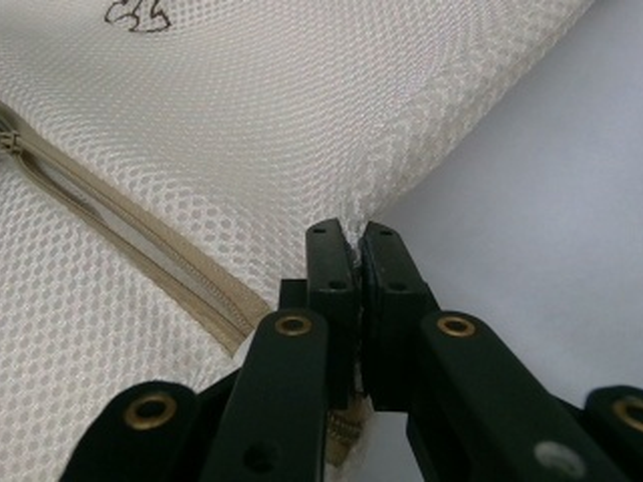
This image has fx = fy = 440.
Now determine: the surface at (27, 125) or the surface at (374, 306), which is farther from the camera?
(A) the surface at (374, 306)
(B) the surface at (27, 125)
(B)

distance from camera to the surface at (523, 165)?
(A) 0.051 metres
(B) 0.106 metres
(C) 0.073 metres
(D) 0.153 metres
(D)

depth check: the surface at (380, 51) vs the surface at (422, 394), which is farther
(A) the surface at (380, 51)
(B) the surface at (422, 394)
(A)

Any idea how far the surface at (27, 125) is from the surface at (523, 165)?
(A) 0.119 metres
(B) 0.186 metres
(B)

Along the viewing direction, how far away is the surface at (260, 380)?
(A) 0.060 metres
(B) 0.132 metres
(A)

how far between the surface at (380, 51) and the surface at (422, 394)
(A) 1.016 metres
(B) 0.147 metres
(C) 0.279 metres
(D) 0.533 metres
(B)

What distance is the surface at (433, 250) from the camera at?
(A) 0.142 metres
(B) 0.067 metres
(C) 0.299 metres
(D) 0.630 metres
(A)

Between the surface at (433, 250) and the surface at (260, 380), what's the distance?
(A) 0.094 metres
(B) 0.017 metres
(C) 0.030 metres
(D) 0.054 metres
(A)

